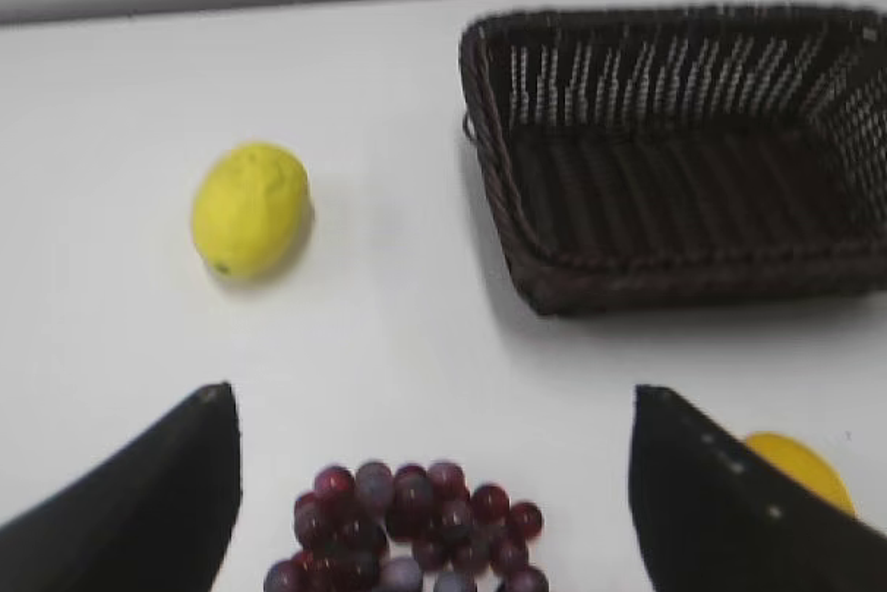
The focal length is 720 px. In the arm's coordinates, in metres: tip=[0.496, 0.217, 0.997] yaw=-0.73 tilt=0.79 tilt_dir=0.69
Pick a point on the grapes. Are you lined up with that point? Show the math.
Grapes: at (419, 547)
Spot straight below the gripper: (357, 514)
Error right in the image ≈ 0.026 m
Error up in the image ≈ -0.011 m
Image right, in the arm's axes = (cos(yaw), sin(yaw)) = (cos(-0.73), sin(-0.73)) = (0.745, -0.667)
Image up, in the arm's axes = (-sin(yaw), cos(yaw)) = (0.667, 0.745)
Move = error right * image right + error up * image up = 0.026 * (0.745, -0.667) + (-0.011) * (0.667, 0.745) = (0.012, -0.026) m
Target = tip + move = (0.496, 0.217) + (0.012, -0.026) = (0.508, 0.191) m
Length of the move = sqrt(0.012^2 + (-0.026)^2) = 0.029 m
Lined up (within 0.02 m)? 0.029 >= 0.02, so no
